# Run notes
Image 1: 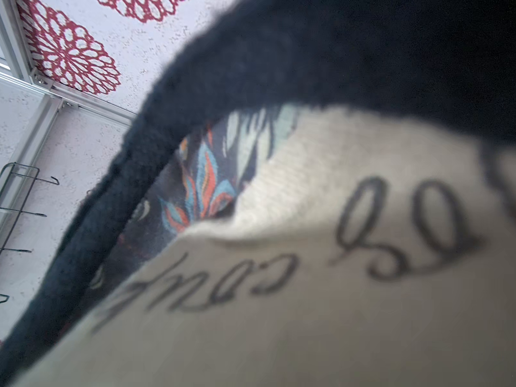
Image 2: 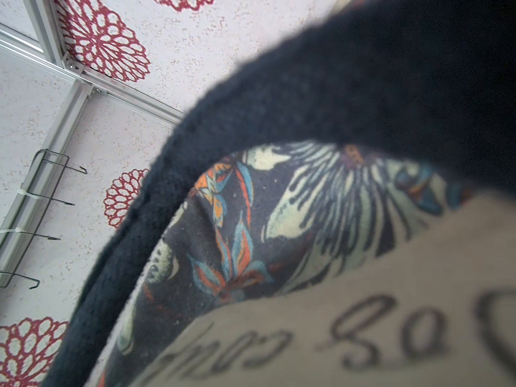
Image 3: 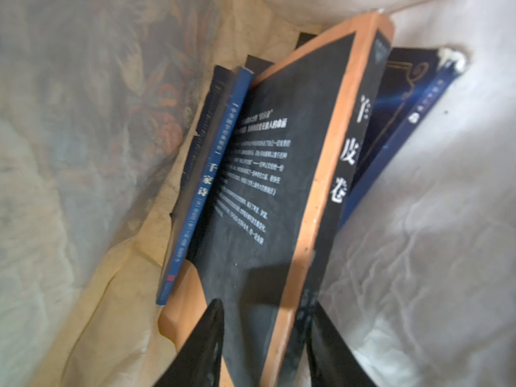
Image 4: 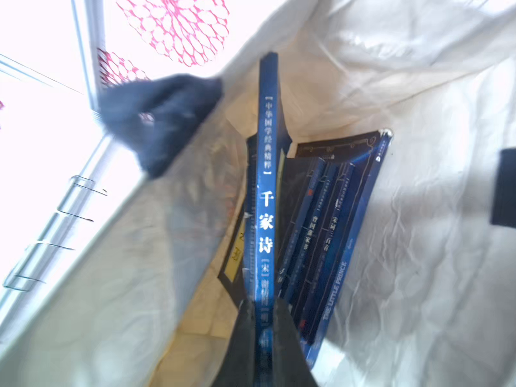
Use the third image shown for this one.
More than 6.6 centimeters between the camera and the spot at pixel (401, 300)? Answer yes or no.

Yes

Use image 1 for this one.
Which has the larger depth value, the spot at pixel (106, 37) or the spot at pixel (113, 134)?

spot at pixel (113, 134)

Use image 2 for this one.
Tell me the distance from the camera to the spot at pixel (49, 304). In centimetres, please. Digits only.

45.1

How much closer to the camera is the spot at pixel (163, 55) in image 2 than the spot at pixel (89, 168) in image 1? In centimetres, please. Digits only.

9.1

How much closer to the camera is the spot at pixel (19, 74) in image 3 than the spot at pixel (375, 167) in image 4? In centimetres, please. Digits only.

10.5

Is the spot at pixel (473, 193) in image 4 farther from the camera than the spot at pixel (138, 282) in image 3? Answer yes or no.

No

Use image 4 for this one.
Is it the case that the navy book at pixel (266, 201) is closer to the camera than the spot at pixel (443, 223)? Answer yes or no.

Yes

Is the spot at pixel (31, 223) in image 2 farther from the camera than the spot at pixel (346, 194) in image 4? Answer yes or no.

Yes

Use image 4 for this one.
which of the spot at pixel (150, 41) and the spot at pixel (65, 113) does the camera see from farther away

spot at pixel (65, 113)

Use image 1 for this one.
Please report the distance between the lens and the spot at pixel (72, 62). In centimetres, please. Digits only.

48.2

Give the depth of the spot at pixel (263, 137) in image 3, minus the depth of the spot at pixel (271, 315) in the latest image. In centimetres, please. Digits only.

3.9

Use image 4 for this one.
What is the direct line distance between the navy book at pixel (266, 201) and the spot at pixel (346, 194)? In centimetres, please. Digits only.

12.7

